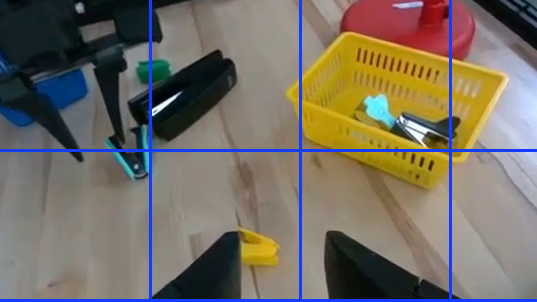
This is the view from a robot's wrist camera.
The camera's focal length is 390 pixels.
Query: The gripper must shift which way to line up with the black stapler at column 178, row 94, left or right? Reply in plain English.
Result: Measured against the claw, the black stapler at column 178, row 94 lies left.
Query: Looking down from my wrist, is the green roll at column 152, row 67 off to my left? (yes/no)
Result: Yes
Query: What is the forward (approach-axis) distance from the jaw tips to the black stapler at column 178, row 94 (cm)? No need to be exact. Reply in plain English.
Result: Projected onto the approach axis, the distance from the fingertips to the black stapler at column 178, row 94 comes to 31cm.
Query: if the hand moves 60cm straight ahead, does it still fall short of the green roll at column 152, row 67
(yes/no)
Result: No
